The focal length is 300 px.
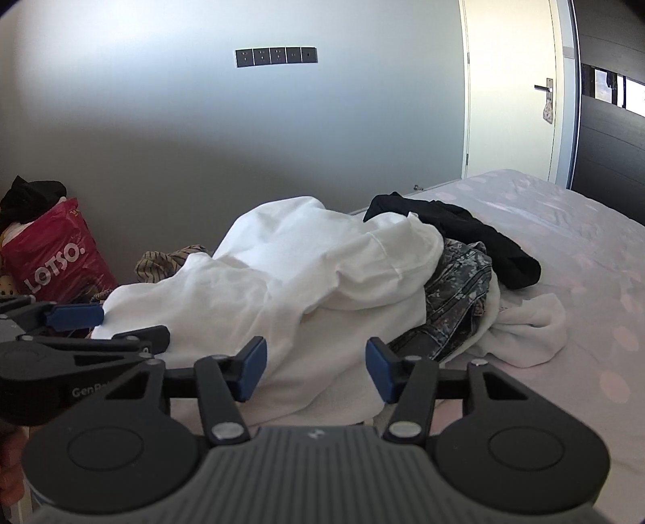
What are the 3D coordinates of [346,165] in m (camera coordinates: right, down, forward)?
(0.163, -0.628, 1.692)

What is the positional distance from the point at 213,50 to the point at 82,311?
134.7cm

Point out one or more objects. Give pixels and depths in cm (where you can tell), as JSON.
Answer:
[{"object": "black garment", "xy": [476, 238]}, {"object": "grey patterned denim-like garment", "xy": [460, 298], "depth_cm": 30.7}]

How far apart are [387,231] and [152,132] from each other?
1236 mm

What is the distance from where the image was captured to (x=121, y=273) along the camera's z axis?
1226 millimetres

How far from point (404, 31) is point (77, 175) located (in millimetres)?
2023

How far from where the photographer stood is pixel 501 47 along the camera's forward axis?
1532 millimetres

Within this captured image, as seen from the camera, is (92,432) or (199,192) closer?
(92,432)

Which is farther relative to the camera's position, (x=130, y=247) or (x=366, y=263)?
(x=130, y=247)

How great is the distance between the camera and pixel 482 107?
195.9cm

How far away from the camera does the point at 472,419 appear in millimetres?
56

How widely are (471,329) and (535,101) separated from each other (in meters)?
2.324

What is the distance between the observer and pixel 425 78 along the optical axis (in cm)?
171.5

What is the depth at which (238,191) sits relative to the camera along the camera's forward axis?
140.9 cm

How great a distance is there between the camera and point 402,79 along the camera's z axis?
1621 mm

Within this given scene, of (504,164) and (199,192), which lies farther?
(504,164)

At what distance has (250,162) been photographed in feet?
4.524

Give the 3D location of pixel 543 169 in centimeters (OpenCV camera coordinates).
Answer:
(171.9, -79.3, 175.1)
